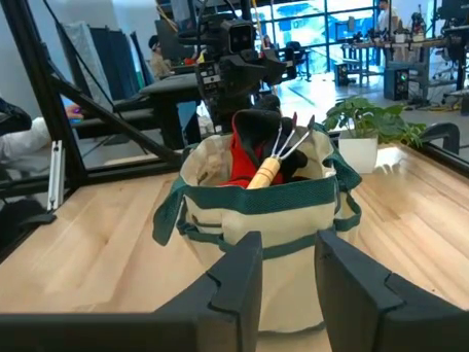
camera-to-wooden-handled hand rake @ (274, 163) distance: 327 mm
